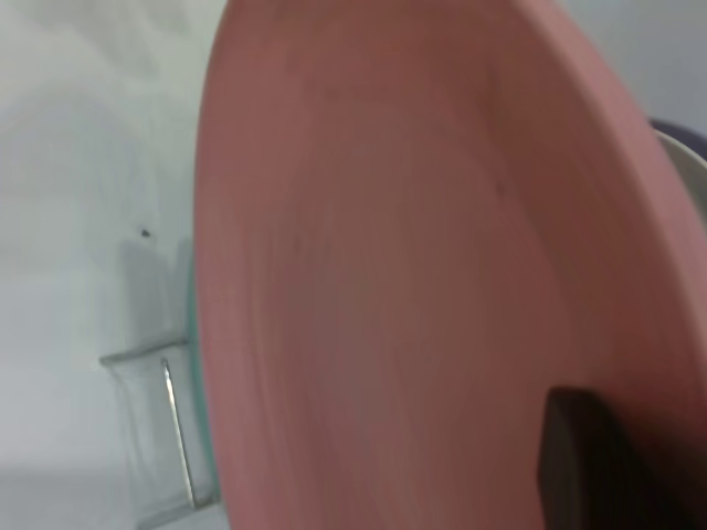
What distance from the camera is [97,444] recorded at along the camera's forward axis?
1.117 feet

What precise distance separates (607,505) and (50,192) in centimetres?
34.4

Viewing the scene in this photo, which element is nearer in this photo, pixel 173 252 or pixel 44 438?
pixel 44 438

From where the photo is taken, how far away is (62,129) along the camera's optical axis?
1.232 ft

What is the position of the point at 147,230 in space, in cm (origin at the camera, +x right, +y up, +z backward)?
(-11.3, 2.3, -38.2)

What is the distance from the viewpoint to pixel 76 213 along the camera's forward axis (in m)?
0.367

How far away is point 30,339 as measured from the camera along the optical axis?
0.339 meters

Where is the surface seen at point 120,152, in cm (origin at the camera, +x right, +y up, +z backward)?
(-13.0, 6.8, -38.7)

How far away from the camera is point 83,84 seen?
1.273ft

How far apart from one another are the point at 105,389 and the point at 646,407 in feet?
0.991

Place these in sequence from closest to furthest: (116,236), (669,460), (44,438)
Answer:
1. (669,460)
2. (44,438)
3. (116,236)

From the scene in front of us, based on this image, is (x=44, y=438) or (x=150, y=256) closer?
(x=44, y=438)

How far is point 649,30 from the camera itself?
52.4cm

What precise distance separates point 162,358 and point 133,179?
104mm

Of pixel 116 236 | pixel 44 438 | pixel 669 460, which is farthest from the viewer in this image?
pixel 116 236

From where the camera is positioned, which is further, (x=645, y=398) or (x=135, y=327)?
(x=135, y=327)

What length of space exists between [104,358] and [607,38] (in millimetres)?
434

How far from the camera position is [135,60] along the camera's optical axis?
0.407 metres

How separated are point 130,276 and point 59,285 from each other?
0.036 meters

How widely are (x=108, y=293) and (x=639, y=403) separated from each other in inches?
12.23

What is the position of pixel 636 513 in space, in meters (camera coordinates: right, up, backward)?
(0.036, -0.031, -0.085)

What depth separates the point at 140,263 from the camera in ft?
1.231

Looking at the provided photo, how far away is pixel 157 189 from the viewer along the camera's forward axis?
0.391m
